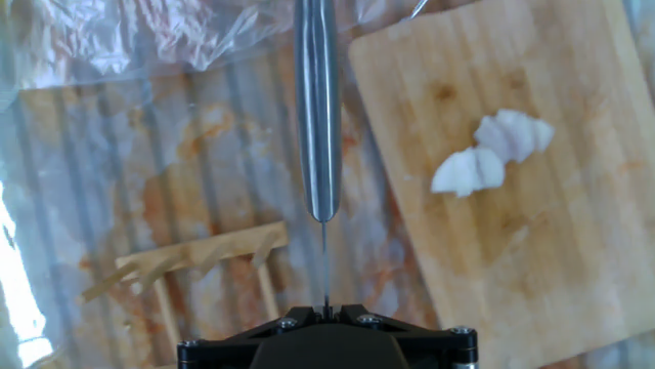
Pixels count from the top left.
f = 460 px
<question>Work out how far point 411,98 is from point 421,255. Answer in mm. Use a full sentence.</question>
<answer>The straight-line distance between point 411,98 and point 421,255 is 141 millimeters.</answer>
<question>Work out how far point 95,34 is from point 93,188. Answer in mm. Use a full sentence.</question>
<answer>The straight-line distance between point 95,34 and point 93,188 is 138 millimeters.</answer>
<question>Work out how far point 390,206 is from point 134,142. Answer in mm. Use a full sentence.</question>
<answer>The straight-line distance between point 390,206 and point 134,142 is 244 millimeters.</answer>
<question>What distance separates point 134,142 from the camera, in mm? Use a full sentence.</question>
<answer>Point 134,142 appears at a camera distance of 427 millimeters.</answer>
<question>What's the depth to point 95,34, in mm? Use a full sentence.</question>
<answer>By my estimate, point 95,34 is 411 millimeters from the camera.</answer>
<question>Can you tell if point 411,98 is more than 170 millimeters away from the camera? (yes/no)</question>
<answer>Yes</answer>
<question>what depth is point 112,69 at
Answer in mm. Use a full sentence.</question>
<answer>The camera is separated from point 112,69 by 417 millimeters.</answer>
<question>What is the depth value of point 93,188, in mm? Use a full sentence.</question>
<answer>Point 93,188 appears at a camera distance of 431 millimeters.</answer>
